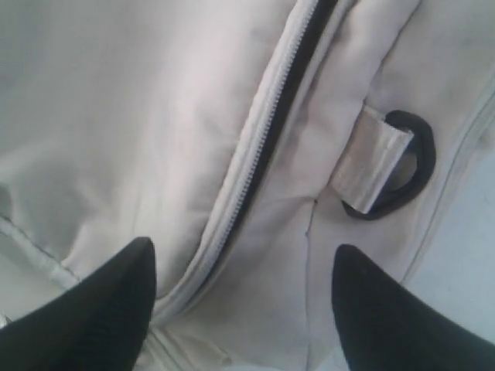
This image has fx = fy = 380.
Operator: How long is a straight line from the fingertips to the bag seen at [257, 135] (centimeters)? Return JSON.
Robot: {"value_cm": 4.7}
